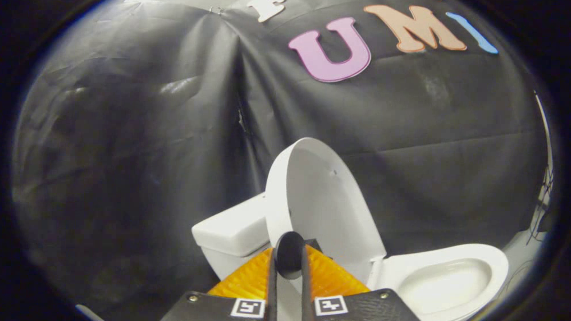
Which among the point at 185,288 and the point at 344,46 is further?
the point at 344,46

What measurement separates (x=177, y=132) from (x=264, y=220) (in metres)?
0.483

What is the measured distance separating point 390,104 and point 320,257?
2.145ft

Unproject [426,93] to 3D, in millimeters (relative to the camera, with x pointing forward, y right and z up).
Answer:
(485, 492, 290)

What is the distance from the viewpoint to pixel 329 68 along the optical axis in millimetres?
660

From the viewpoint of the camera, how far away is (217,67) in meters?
0.642

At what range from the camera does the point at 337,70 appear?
0.646m

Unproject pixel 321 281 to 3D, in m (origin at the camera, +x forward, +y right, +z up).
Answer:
(0.083, 0.020, -0.077)

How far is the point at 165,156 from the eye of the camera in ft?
1.587

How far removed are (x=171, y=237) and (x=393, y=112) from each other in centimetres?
85.9

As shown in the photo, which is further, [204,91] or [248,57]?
[248,57]

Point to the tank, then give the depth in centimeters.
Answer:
[231, 230], 18.0 centimeters

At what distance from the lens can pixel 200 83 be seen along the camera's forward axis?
595 millimetres

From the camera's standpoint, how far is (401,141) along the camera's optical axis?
0.567 metres

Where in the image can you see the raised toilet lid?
(320, 198)

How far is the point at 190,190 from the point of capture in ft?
1.656

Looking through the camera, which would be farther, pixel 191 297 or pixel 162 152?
pixel 162 152

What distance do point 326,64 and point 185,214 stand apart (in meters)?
0.803

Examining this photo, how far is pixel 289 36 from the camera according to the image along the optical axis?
715mm
